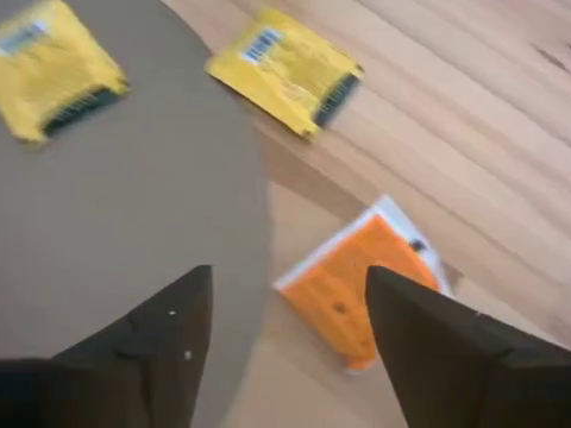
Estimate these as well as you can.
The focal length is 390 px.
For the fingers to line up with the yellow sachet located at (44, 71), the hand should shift 0.128 m left.
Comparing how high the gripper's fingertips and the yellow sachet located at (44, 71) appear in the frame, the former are lower.
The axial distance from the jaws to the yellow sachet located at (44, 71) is 0.129 m.
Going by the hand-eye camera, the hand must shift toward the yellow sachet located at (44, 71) up.
